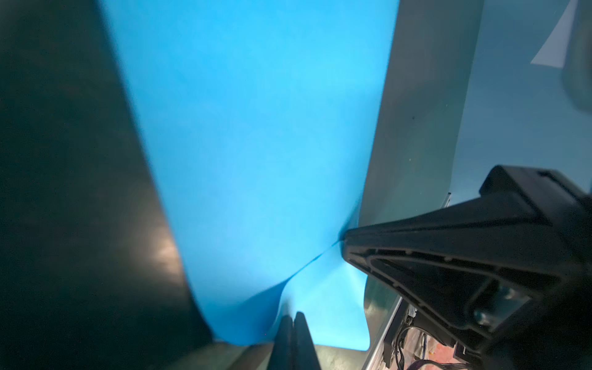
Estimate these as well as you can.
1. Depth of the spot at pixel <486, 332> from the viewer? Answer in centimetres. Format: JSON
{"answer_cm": 9.2}
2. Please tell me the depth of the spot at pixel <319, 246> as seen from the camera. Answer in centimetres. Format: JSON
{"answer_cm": 10.3}
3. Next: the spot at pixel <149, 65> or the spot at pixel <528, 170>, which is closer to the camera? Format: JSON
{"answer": "spot at pixel <149, 65>"}
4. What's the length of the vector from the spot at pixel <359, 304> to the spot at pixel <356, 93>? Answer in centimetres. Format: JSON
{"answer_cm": 13.2}
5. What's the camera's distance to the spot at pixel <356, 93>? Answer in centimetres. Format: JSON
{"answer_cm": 8.2}
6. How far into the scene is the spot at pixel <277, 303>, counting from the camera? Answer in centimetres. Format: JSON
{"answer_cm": 8.8}
